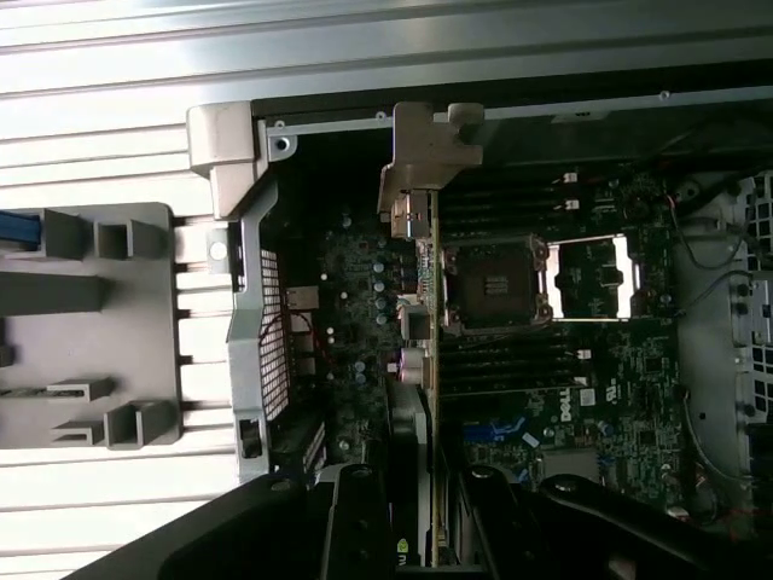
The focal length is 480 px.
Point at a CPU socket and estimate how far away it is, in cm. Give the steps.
Location: (495, 278)
Edges: (493, 240), (498, 333)
Size in pixels = sqrt((498 - 493)**2 + (333 - 240)**2) = 93 px
Physical size ~ 7.4 cm
Depth = focal length * physical size / size in pixels = 480 * 7.4 / 93 = 38.2 cm
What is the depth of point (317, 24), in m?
0.40
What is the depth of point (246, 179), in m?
0.24
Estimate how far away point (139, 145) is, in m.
0.41
